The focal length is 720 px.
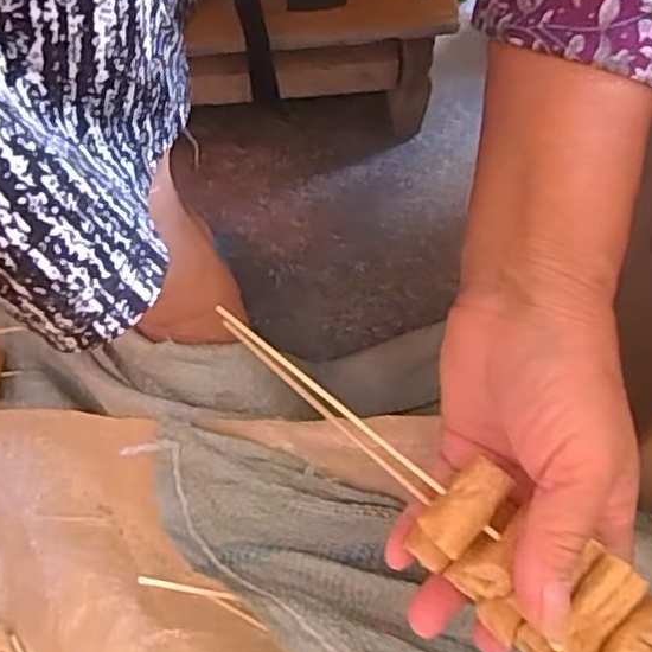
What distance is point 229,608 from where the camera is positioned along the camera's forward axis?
15.48 inches

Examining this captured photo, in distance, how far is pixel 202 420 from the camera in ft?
1.207

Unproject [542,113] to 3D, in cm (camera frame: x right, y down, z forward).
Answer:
(8.0, -8.0, 26.1)

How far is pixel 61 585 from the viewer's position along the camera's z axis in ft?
1.291

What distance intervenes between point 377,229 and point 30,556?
12.04 inches

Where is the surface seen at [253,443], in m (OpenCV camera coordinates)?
(-0.038, 0.058, 0.369)

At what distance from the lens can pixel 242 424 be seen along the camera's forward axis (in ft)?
1.214

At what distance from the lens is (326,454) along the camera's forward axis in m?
0.373

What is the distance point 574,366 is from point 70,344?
16.3 cm

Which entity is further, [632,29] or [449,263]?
[449,263]

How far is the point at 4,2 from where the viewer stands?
0.134 m

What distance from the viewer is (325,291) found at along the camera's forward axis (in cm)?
49.7

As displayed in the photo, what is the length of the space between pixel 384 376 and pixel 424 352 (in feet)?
0.095

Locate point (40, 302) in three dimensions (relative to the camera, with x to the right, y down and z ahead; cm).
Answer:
(-7.0, -0.6, 17.4)

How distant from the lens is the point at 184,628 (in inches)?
15.17

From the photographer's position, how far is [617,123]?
9.98 inches

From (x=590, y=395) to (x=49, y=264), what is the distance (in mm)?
178

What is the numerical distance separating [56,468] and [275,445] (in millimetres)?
140

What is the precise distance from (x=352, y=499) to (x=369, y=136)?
0.994 feet

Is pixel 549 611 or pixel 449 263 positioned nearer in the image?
pixel 549 611
